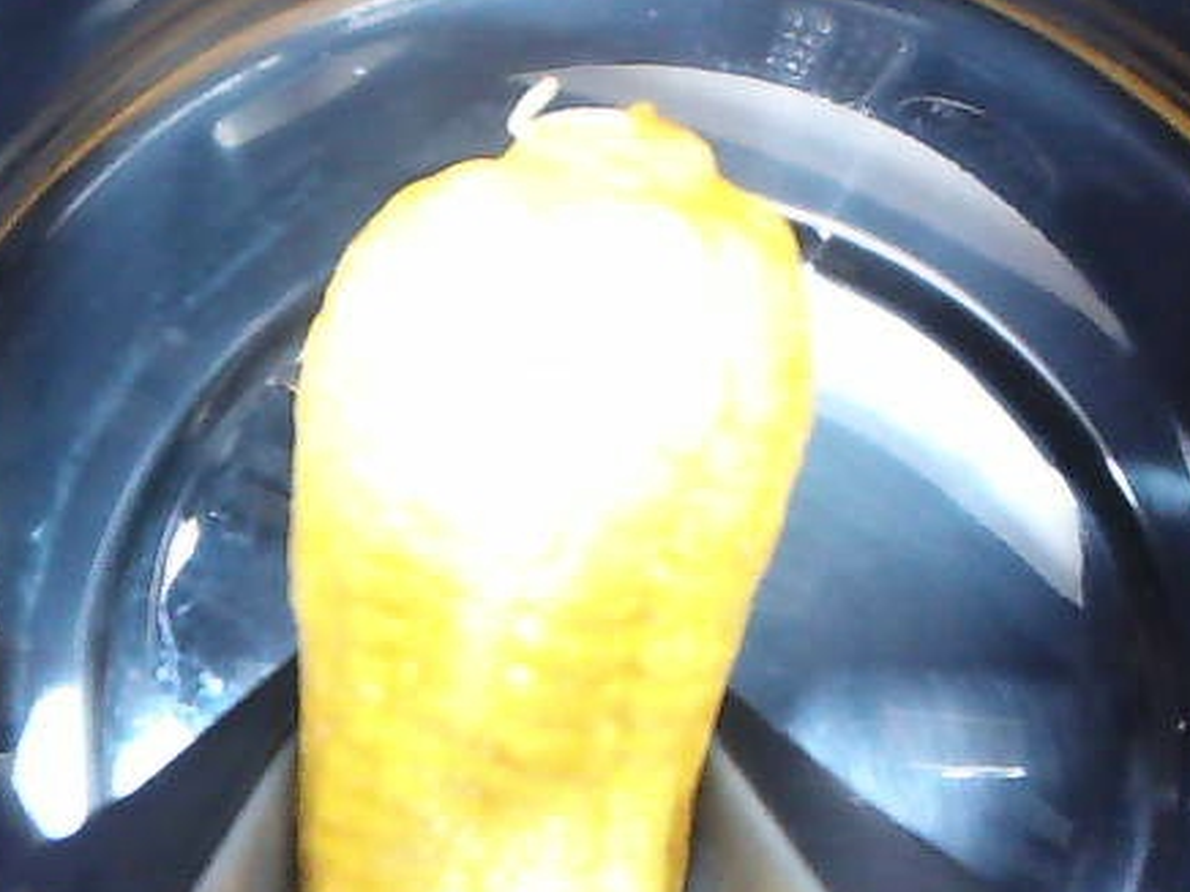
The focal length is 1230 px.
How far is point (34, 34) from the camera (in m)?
0.14
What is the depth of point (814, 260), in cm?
18.9
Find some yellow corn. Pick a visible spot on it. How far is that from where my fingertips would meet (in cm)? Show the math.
Where the fingertips would meet: at (503, 678), depth ≈ 13.4 cm
Yellow corn: at (541, 609), depth ≈ 8.8 cm
Ahead = object depth − fingertip depth = 8.8 − 13.4 = -4.6 cm
Right of the fingertips ≈ 0.3 cm
Down from the fingertips ≈ -1.4 cm
Total distance = √(ahead² + right² + down²) = √((-4.6)² + 0.3² + (-1.4)²) = 4.8 cm
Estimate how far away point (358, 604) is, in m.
0.09
